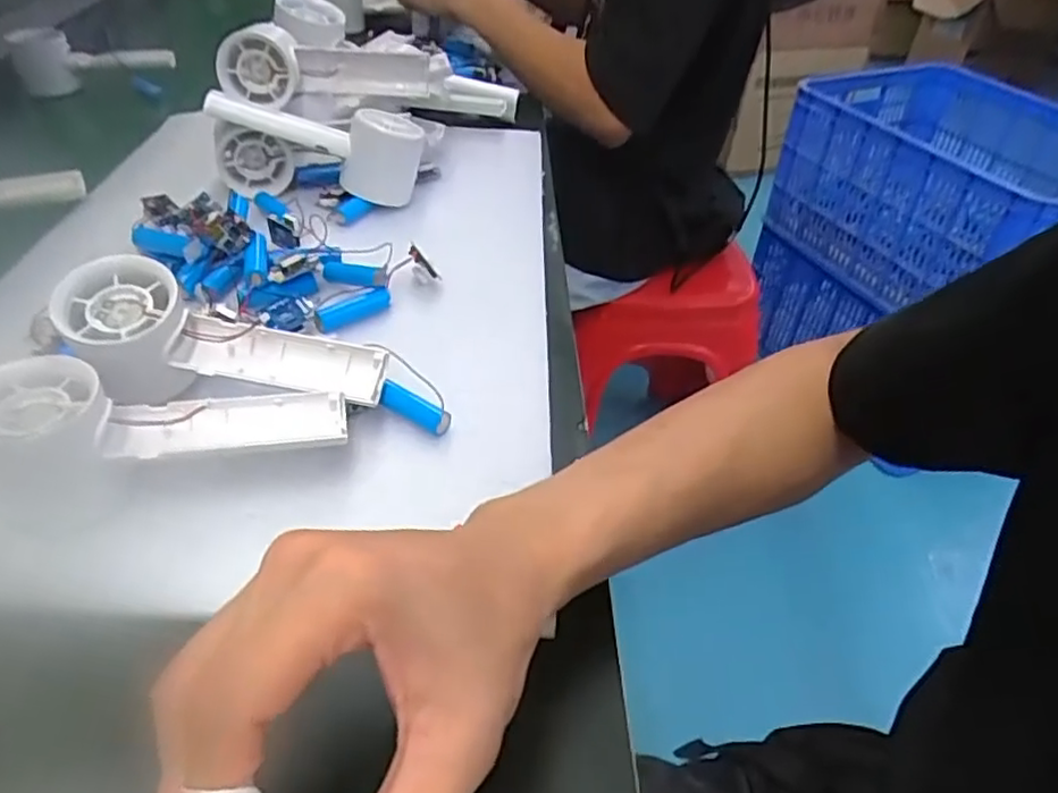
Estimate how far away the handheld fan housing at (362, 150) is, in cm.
54.0
